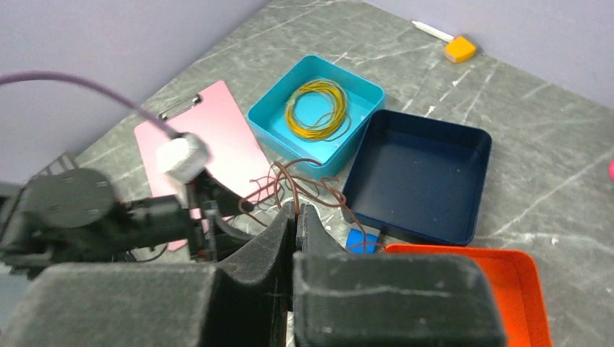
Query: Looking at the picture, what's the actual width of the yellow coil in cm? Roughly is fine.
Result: 12 cm.
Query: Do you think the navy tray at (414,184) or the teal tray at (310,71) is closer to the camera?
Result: The navy tray.
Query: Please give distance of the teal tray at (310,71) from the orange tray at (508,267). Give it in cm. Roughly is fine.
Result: 47 cm.
